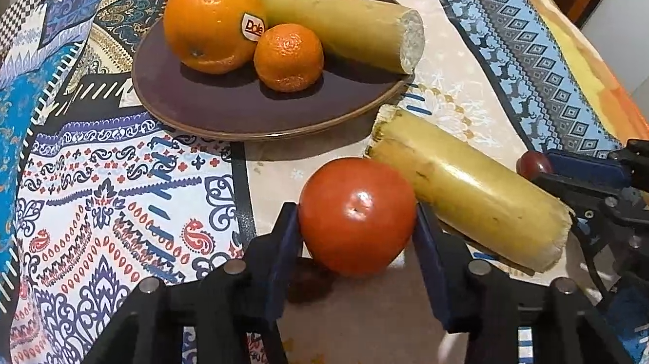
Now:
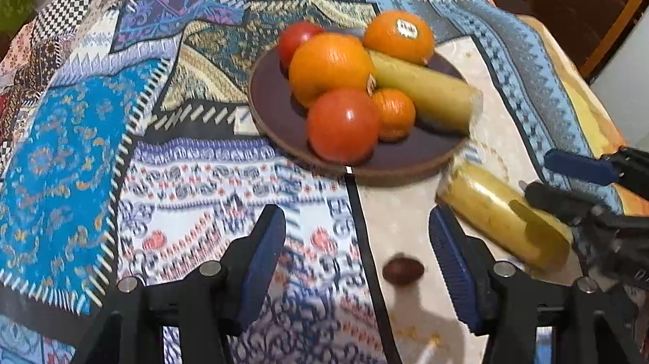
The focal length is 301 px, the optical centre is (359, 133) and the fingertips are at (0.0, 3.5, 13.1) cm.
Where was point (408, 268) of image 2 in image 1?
[320, 275]
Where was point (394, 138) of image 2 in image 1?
[296, 89]
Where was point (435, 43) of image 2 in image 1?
out of view
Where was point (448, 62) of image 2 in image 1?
out of view
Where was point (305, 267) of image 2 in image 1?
[175, 273]
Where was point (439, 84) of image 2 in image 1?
[352, 7]
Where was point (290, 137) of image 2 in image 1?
[166, 103]
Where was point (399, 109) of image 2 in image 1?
[294, 46]
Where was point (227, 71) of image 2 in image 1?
[125, 41]
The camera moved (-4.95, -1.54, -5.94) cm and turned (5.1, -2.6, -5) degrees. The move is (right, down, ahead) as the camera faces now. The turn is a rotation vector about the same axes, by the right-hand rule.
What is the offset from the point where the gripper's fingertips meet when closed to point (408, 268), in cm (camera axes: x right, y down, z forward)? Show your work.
In image 1: (320, 275)
Lens distortion: too large to triangulate
Depth ≈ 16.5 cm
Right of the camera ≈ 2.9 cm
Down from the camera ≈ 8.1 cm
Offset = (right, down, depth) − fingertips = (2.9, 8.1, 16.5) − (0.0, 3.5, 13.1) = (2.9, 4.6, 3.4) cm
If I closed now, would that point be between the fingertips? no
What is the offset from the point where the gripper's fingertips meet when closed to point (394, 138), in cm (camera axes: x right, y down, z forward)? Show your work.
In image 1: (296, 89)
Lens distortion: small
Without the rotation = (296, 89) rotated by (-5.1, 2.6, 5) degrees = (313, 112)
Shift in x = 313 − 394 = -81 px
Pixels from centre = 313 − 359 = -46 px
Depth = (focal length × move right − pixels from centre × move ahead) / shift = (301 × (-4.95) − (-46) × (-5.94)) / (-81) = (-1489.95 − 273.24) / (-81) = -1763.19 / (-81) = 21.8 cm
Right of the camera = (x − centre x) × depth / focal length = (394 − 359) × 21.8 / 301 = 2.5 cm
Down from the camera = (y − centre y) × depth / focal length = (138 − 133) × 21.8 / 301 = 0.4 cm
Offset = (right, down, depth) − fingertips = (2.5, 0.4, 21.8) − (0.0, 3.5, 13.1) = (2.5, -3.1, 8.7) cm
If I closed now, would that point be between the fingertips? no
